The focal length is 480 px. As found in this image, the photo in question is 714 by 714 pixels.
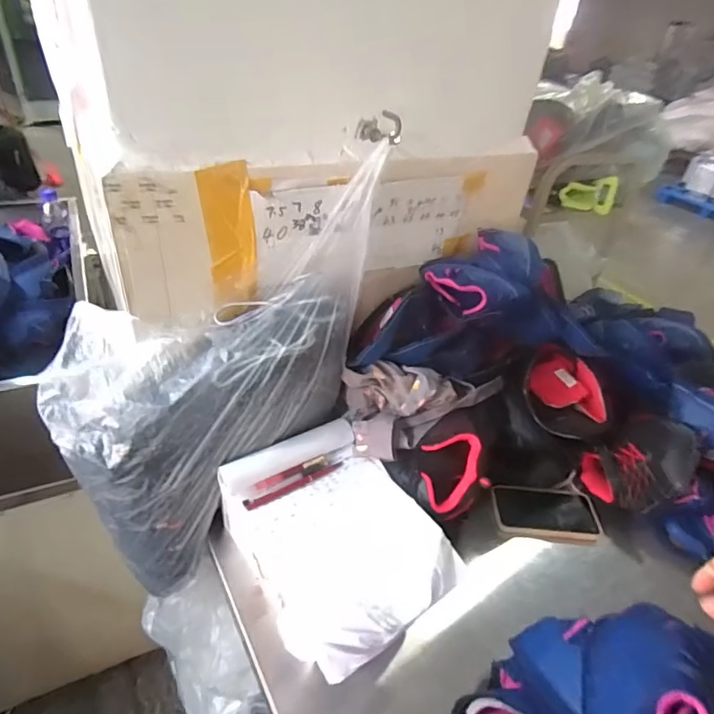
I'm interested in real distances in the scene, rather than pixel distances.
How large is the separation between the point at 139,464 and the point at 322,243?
364 millimetres

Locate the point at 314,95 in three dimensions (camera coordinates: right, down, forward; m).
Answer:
(-0.056, -0.341, 0.628)

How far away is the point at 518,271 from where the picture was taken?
0.712 m

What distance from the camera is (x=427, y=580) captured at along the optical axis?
1.752ft

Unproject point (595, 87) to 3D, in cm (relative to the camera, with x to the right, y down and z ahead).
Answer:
(47.9, -54.1, 97.2)

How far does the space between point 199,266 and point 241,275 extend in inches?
2.19

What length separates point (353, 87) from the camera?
63.7 cm

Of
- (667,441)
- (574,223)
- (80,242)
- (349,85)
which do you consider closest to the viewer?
(349,85)

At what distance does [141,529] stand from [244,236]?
40.4 cm

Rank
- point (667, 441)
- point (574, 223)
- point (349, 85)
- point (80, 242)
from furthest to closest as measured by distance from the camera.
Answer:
point (574, 223)
point (80, 242)
point (667, 441)
point (349, 85)

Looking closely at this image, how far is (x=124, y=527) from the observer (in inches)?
25.08

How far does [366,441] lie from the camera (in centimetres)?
67.1

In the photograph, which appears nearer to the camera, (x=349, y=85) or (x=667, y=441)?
(x=349, y=85)

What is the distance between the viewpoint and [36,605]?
40.01 inches

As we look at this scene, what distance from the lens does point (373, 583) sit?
0.538 m

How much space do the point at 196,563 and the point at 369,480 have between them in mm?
292

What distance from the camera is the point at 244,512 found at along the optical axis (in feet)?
1.988

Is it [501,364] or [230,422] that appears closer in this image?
[230,422]

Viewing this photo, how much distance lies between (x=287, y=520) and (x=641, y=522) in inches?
23.27

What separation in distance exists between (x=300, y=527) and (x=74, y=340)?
376 mm

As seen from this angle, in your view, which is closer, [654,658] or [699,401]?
[654,658]

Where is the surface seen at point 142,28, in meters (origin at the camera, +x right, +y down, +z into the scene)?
(-0.231, -0.354, 0.521)

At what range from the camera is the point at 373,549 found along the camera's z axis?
22.43 inches
